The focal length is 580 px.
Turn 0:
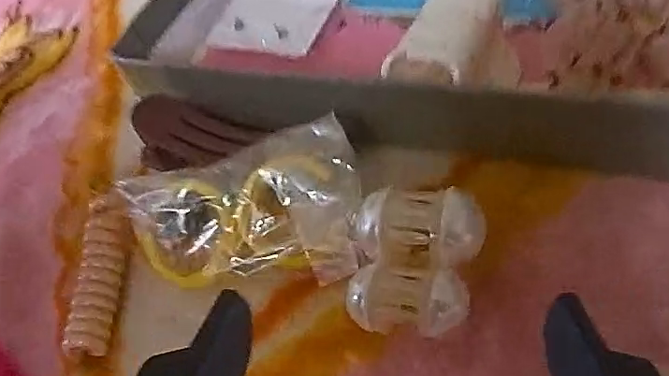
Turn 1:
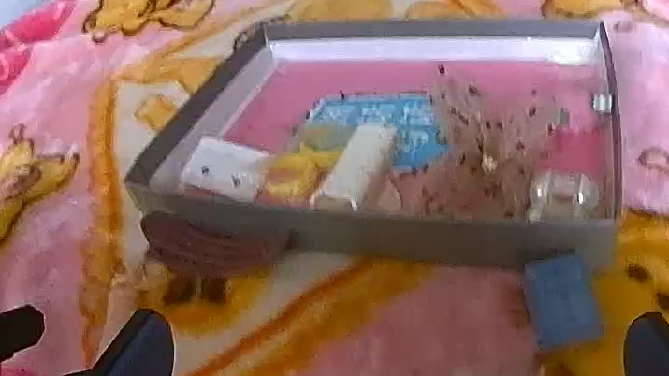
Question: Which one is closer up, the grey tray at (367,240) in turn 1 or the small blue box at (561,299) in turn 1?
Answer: The closer one is the small blue box.

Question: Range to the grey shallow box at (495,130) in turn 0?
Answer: Somewhere near 0.189m.

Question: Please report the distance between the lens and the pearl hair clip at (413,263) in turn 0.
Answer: It's about 0.153m away.

